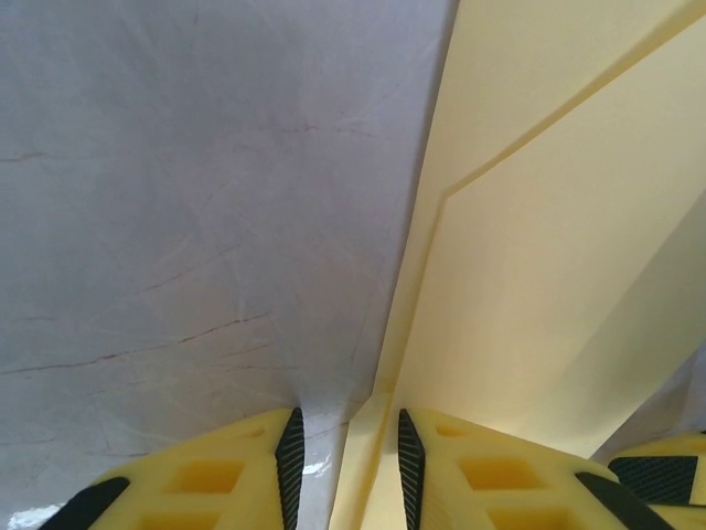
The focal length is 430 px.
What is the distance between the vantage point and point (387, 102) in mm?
73

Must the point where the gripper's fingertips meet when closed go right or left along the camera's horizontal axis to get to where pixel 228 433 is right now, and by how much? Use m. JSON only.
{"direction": "left", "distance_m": 0.022}

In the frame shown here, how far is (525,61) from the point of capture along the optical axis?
3.00 inches

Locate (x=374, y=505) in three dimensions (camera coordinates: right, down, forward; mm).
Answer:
(7, 59, 107)

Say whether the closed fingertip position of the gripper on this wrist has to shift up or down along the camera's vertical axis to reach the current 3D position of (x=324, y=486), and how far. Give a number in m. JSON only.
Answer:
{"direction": "down", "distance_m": 0.017}

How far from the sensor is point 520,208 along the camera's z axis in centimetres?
8.7

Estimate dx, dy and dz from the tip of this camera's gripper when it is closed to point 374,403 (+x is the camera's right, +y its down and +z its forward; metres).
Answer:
(0.005, -0.004, 0.004)

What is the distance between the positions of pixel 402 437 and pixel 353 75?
7.3cm

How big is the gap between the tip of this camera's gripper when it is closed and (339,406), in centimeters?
0.5

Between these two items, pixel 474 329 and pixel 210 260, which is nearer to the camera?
pixel 210 260

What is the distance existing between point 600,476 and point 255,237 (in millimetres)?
65

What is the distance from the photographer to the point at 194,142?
0.219ft

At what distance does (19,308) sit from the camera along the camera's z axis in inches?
2.68

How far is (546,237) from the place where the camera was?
0.300 ft

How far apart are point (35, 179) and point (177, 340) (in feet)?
0.111

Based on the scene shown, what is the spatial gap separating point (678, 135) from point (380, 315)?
7.6 centimetres

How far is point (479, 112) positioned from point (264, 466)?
70 millimetres

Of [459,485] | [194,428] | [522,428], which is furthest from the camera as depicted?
[522,428]

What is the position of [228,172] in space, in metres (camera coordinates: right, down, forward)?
(-0.019, -0.015, 0.070)

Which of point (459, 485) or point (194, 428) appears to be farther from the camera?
point (194, 428)

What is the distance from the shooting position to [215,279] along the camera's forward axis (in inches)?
2.99

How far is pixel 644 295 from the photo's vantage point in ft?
0.357

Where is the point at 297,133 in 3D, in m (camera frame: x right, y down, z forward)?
(-0.008, -0.022, 0.071)

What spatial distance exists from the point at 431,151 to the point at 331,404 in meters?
0.056

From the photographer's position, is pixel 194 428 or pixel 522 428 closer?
pixel 194 428

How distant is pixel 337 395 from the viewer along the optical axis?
9.3cm

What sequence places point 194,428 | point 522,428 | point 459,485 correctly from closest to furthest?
point 459,485 → point 194,428 → point 522,428
